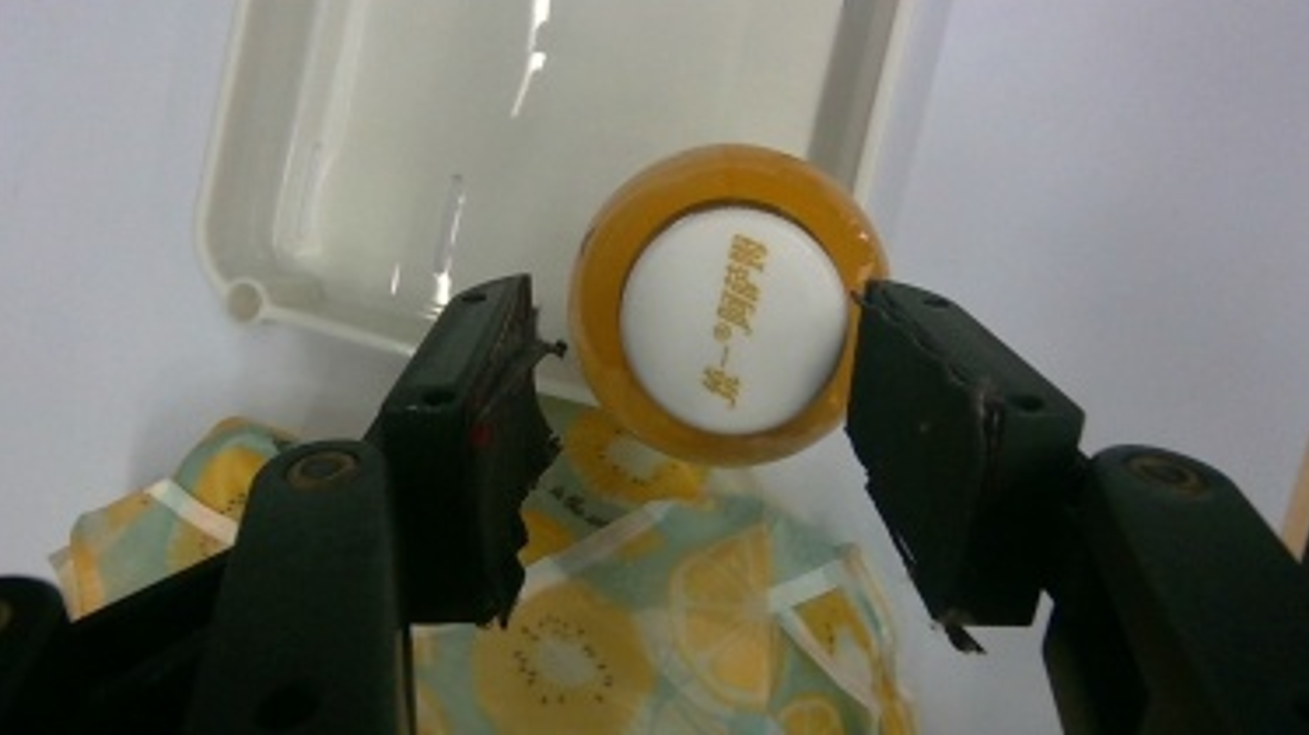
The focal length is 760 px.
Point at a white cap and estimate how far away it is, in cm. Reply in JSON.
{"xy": [733, 295], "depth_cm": 11.1}
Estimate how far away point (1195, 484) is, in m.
0.067
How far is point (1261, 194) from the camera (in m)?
0.240
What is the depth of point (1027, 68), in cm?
24.8
